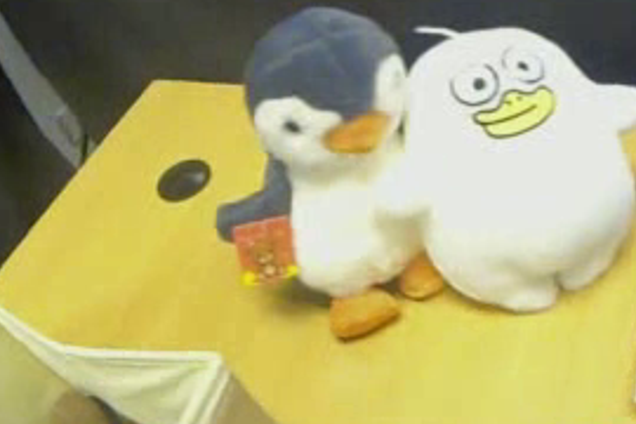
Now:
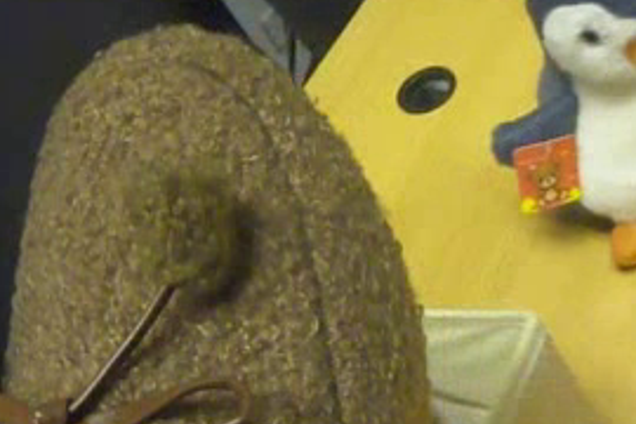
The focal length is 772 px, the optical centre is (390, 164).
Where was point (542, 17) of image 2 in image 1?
[255, 109]
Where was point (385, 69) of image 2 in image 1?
[149, 160]
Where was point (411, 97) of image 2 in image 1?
[169, 187]
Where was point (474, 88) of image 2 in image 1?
[225, 179]
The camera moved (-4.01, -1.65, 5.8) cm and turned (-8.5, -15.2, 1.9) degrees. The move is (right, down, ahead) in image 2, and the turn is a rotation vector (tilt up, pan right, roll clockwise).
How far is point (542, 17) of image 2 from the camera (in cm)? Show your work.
Match in image 1: (255, 109)
Lens distortion: too large to triangulate
Depth by eye ≈ 37.4 cm
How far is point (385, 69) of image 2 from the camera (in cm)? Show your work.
Match in image 1: (149, 160)
Lens distortion: too large to triangulate
Depth by eye ≈ 71.6 cm
